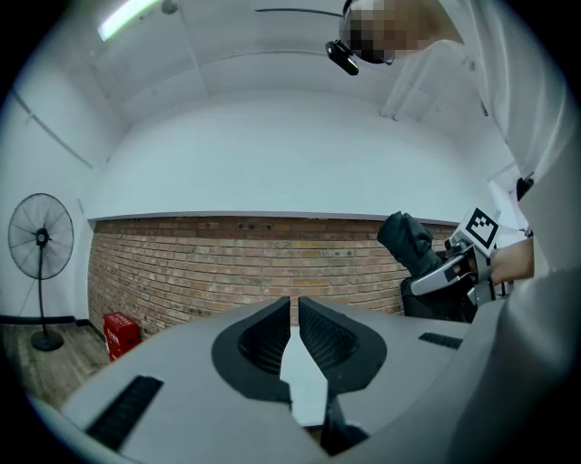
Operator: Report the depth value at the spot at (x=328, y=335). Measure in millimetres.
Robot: 70mm
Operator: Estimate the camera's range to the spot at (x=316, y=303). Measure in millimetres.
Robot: 94mm
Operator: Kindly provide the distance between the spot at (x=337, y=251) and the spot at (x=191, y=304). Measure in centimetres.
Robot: 101.3cm
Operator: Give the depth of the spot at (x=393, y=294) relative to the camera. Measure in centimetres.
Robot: 77.9cm
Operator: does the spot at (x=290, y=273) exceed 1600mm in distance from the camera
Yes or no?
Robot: No
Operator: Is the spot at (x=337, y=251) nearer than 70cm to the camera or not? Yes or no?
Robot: No
